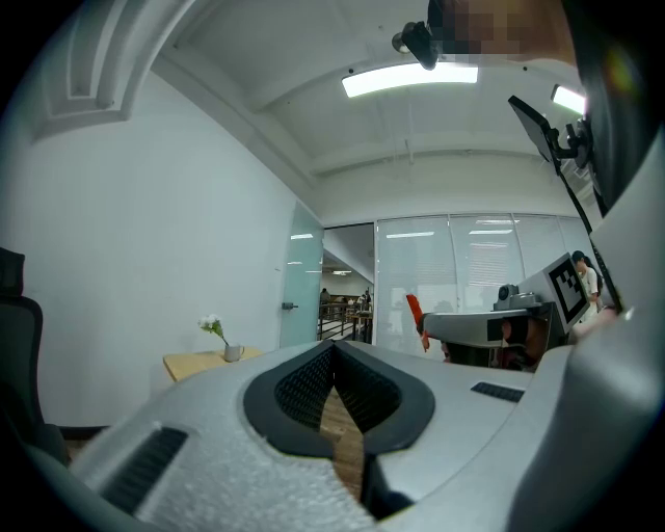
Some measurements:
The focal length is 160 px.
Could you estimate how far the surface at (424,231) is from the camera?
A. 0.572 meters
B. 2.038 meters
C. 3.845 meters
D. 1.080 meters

B

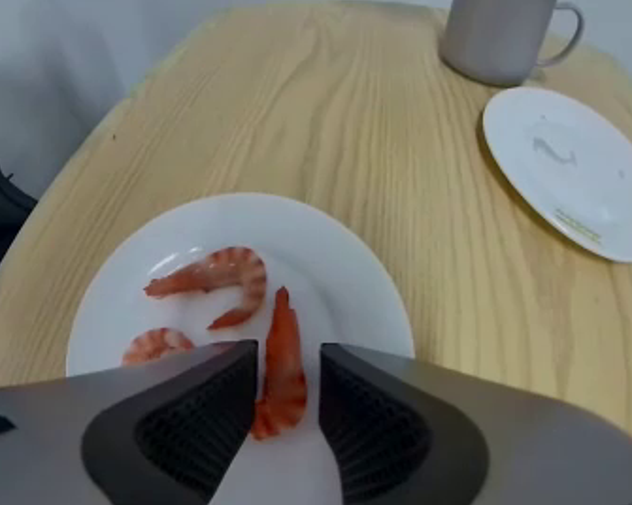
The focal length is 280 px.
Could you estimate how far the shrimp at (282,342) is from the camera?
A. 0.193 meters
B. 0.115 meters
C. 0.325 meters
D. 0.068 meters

B

